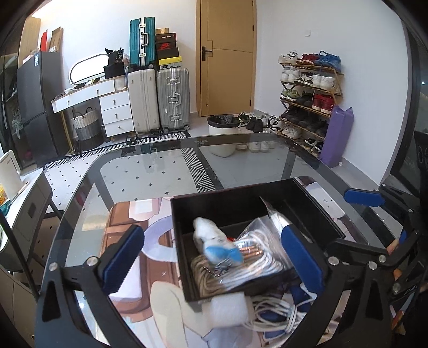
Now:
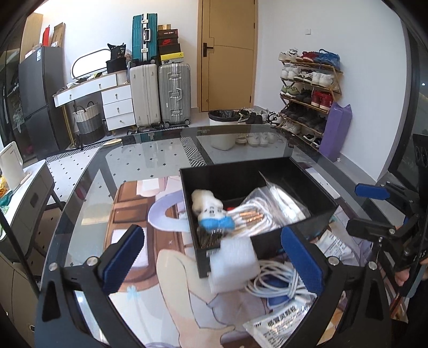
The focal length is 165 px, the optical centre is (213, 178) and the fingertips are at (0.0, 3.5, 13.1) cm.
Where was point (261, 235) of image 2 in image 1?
[258, 277]
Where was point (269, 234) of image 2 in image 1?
[268, 276]
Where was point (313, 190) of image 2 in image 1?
[316, 215]
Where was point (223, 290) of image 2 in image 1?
[218, 325]
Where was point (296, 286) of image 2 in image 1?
[294, 322]
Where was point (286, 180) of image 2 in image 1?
[289, 203]
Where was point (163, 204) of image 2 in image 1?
[156, 230]
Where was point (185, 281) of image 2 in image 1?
[179, 315]
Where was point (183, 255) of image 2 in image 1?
[177, 288]
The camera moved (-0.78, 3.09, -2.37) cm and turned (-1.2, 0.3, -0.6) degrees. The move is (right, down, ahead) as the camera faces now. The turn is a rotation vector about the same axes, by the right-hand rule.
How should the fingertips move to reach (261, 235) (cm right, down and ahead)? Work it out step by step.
In image 1: (258, 277)
Lens distortion: too large to triangulate
Estimated depth ~ 13.1 cm
Right of the camera ~ 4.1 cm
Down from the camera ~ 4.9 cm
Offset = (right, down, depth) - fingertips = (4.1, 4.9, 13.1) - (0.0, 3.5, 13.1) = (4.1, 1.4, 0.0) cm
Is that point where the fingertips would close? maybe
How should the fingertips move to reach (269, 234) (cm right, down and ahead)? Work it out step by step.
In image 1: (268, 276)
Lens distortion: too large to triangulate
Estimated depth ~ 13.5 cm
Right of the camera ~ 5.0 cm
Down from the camera ~ 5.0 cm
Offset = (right, down, depth) - fingertips = (5.0, 5.0, 13.5) - (0.0, 3.5, 13.1) = (5.0, 1.5, 0.4) cm
Is that point where the fingertips would close? no
